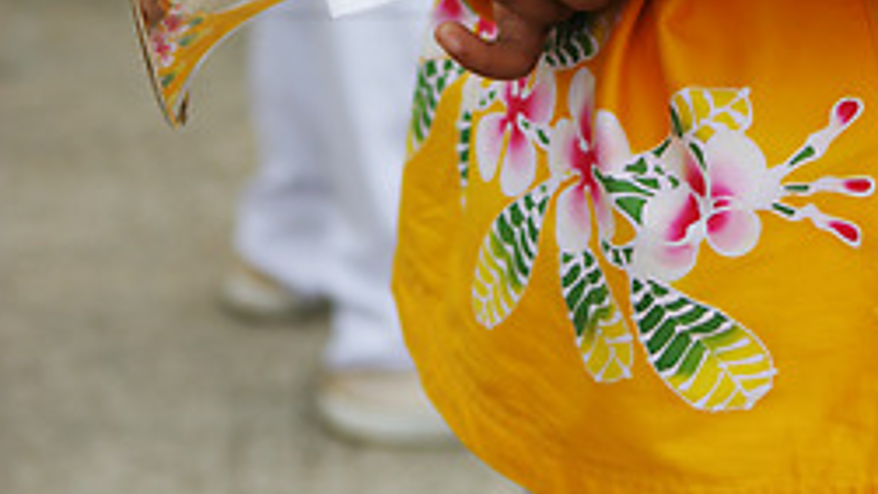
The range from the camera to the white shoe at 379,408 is 342.7 cm.
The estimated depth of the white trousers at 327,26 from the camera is 351.1 cm.
